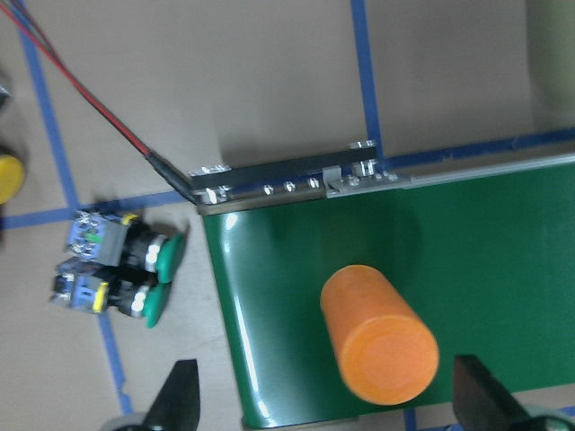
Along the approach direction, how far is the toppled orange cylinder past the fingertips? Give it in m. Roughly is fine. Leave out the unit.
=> 0.04
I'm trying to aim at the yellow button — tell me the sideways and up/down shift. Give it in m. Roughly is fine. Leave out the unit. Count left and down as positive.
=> 0.22, -0.08
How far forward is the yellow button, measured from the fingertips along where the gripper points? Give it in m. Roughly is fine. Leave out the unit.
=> 0.15
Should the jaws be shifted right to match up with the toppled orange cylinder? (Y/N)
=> Y
